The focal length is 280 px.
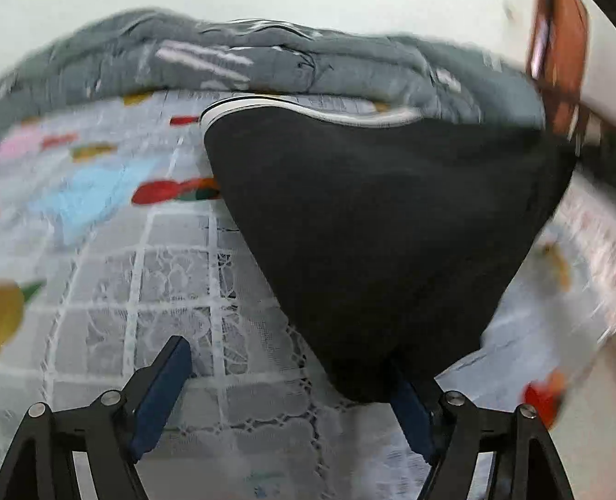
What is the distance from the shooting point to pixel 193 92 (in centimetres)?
43.5

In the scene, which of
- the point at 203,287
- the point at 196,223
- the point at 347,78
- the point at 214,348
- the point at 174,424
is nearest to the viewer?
the point at 174,424

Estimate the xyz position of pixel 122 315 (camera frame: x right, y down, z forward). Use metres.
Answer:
(-0.094, 0.033, 0.120)

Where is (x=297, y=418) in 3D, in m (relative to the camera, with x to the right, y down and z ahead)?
(-0.003, 0.072, 0.106)

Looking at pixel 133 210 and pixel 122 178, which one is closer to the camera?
pixel 133 210

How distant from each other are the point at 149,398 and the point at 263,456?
0.180 feet

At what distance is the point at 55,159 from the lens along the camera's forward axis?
25.1 centimetres

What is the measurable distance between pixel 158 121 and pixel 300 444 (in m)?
0.453

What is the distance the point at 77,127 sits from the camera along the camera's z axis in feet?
1.114

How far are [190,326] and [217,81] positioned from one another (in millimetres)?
466

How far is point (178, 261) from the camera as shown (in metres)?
0.153

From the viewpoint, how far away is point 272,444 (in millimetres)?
96

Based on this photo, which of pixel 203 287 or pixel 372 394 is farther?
pixel 203 287

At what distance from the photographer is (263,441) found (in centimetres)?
9.6

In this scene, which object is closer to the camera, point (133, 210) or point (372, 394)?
point (372, 394)

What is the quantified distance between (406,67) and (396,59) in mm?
29

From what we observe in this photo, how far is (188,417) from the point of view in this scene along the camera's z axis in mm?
96

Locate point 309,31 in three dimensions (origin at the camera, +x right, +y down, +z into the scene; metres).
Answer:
(0.015, -0.446, 0.454)

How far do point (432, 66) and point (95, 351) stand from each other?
81.6 centimetres

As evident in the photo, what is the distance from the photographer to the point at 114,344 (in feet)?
0.356

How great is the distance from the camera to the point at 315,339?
10.7 cm

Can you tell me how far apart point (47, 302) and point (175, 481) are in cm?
12.2

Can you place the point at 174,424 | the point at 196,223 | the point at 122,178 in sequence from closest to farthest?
the point at 174,424 < the point at 196,223 < the point at 122,178
